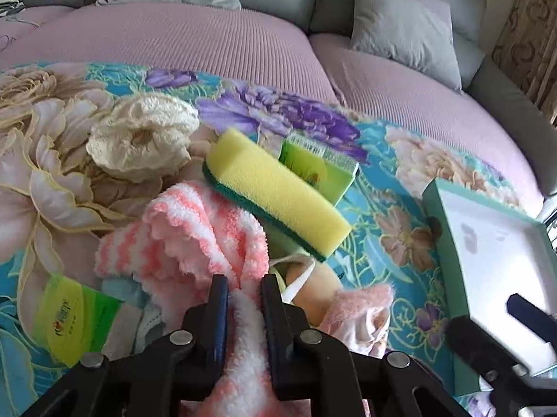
Q: Ignore everything else; how wide is the yellow sponge in centimeters? No need to be exact. Just the number.
A: 3
Q: how big is the yellow sponge lengthwise
In centimeters, please. No need to be exact. Just the number.
A: 9
Q: Which has the larger distance to the camera, the yellow sponge or the green tissue pack @ (x=323, y=167)?
A: green tissue pack
